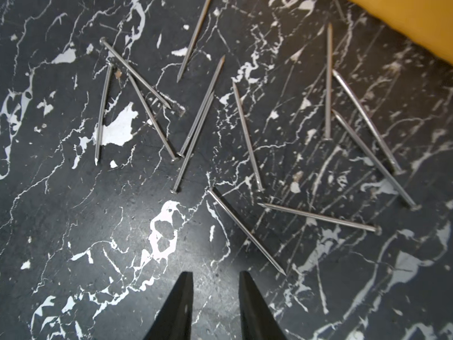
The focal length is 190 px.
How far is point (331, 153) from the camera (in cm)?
12.8
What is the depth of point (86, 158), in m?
0.153
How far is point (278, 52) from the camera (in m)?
0.135
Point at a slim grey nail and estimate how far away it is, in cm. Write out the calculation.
Pixel: (254, 240)
Opposite edges: (209, 189), (284, 275)
Size in pixels = √((284 − 209)² + (275 − 189)²) = 114 px
True size ≈ 7.4 cm
Distance = focal length × true size / size in pixels = 190 × 7.4 / 114 = 12.3 cm
